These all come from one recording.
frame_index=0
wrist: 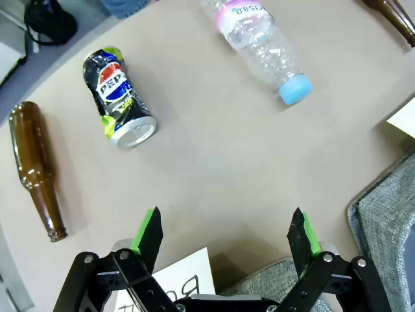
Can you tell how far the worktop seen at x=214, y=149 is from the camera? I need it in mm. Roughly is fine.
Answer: about 245 mm
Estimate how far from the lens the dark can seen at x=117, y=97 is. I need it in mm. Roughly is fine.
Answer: about 221 mm
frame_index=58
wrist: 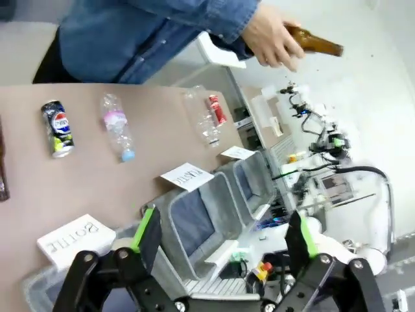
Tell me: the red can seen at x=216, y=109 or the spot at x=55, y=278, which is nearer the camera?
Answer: the spot at x=55, y=278
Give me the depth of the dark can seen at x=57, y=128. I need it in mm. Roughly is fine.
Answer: about 402 mm
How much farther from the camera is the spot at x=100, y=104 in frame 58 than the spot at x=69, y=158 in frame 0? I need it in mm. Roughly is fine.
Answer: 279 mm
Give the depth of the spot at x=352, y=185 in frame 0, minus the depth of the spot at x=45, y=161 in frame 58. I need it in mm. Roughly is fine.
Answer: -183 mm
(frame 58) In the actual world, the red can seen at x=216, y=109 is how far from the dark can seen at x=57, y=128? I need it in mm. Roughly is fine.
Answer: about 682 mm
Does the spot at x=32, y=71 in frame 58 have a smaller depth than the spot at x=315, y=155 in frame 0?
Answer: no
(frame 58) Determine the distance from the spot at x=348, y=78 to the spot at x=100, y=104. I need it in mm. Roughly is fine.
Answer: about 3202 mm
